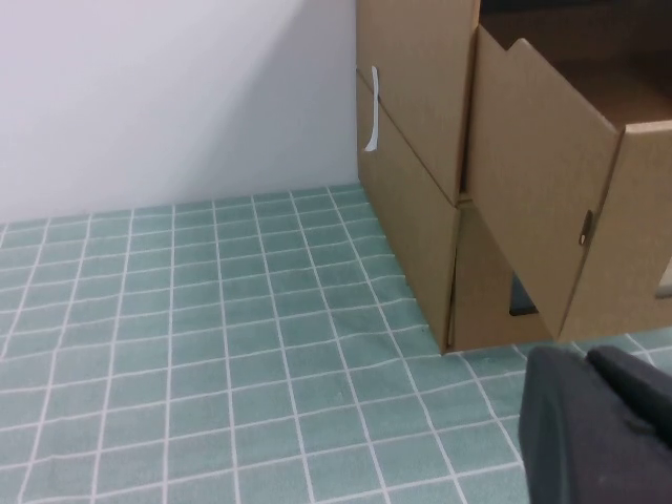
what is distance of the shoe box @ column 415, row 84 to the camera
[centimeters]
approximately 51.1cm
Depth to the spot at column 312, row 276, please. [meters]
approximately 0.649m
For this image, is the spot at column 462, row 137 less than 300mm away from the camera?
no
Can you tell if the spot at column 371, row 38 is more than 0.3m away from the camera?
yes
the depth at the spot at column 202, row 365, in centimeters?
approximately 54.5cm
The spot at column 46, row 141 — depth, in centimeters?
approximately 73.4cm
